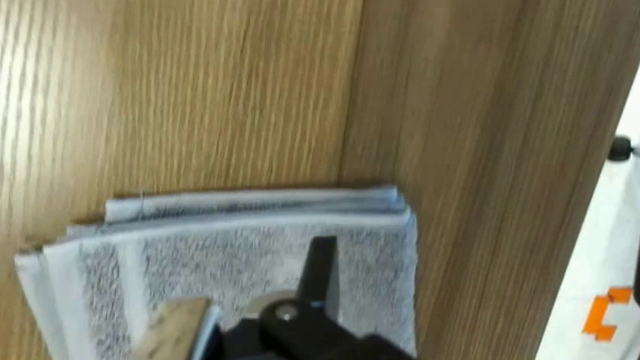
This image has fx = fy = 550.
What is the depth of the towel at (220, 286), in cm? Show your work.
True span ≈ 18.7 cm
Endpoints: (41, 331), (415, 238)
Apparent span = √((415 − 41)² + (331 − 238)²) = 385 px
Depth = focal length × true span / apparent span = 550 × 18.7 / 385 = 26.7 cm
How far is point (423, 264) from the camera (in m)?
0.312
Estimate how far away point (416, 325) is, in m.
0.324
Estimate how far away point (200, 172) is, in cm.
26.2
